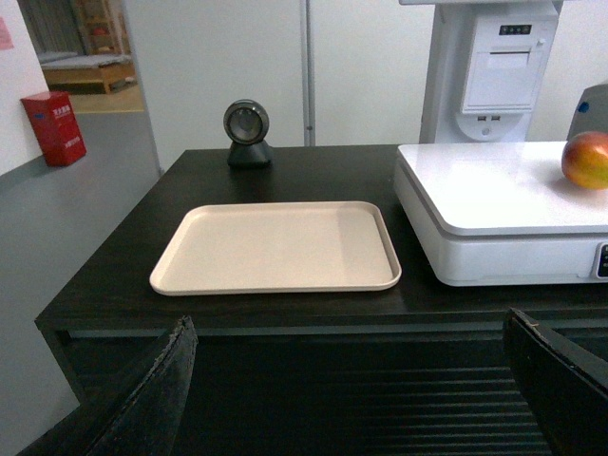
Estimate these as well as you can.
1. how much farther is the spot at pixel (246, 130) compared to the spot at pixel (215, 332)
Just about 35.3 centimetres.
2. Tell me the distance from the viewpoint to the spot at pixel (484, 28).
It's 57.4 centimetres away.
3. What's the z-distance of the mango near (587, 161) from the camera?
Depth: 42.5 centimetres.
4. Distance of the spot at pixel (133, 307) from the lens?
Approximately 43.0 centimetres.
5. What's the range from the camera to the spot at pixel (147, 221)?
The depth is 60.8 centimetres.
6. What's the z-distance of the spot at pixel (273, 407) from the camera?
Approximately 46.9 centimetres.
